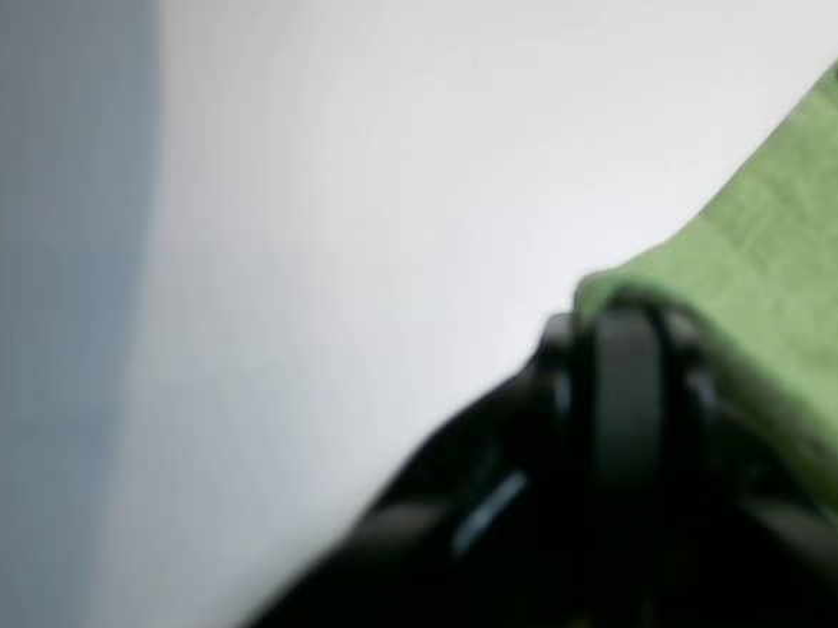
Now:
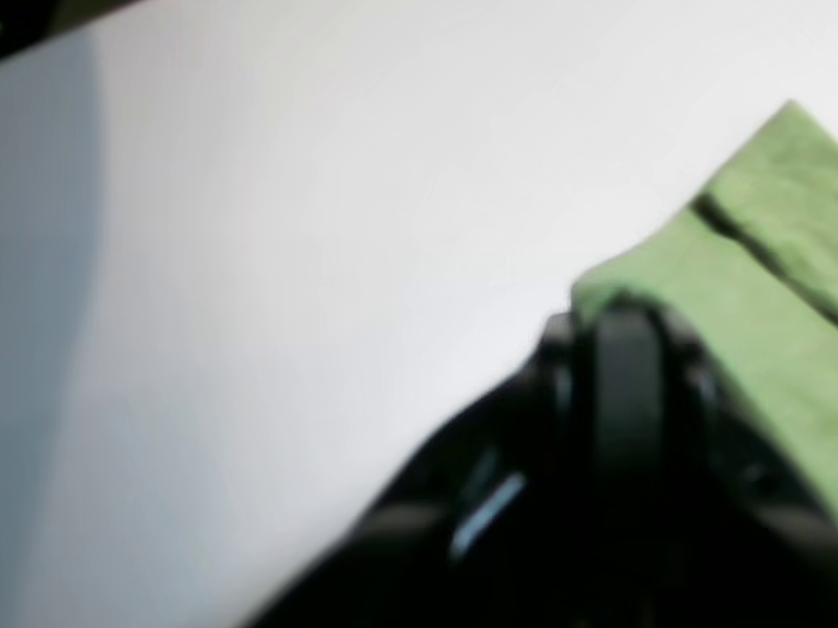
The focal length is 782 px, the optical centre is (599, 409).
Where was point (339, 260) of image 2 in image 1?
[432, 142]
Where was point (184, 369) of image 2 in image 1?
[265, 272]
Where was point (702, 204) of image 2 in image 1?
out of view
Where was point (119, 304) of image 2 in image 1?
[189, 197]
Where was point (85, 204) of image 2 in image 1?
[143, 80]
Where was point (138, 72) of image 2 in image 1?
out of view
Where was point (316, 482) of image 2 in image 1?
[420, 403]
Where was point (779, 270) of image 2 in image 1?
out of view
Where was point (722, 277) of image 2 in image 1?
out of view
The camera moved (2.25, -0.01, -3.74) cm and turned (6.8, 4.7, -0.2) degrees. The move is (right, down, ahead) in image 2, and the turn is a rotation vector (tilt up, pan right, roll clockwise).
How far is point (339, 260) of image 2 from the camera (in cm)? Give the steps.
In image 1: (432, 142)
Lens distortion: small
Without the rotation = (432, 142) rotated by (-6.8, -4.7, 0.2) degrees = (371, 237)
Disparity in x = 371 - 339 = 32 px
Pixels from centre = 371 - 599 = -228 px
Depth = (focal length * move right - pixels from centre * move ahead) / disparity = (782 * 2.25 - (-228) * (-3.74)) / 32 = (1759.5 - 852.72) / 32 = 906.78 / 32 = 28.3 cm
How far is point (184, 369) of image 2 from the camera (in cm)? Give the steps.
In image 1: (265, 272)
Lens distortion: small
Without the rotation = (265, 272) rotated by (-6.8, -4.7, 0.2) degrees = (192, 361)
Disparity in x = 192 - 184 = 8 px, too small to triangulate
Depth by eye ~ 23.8 cm
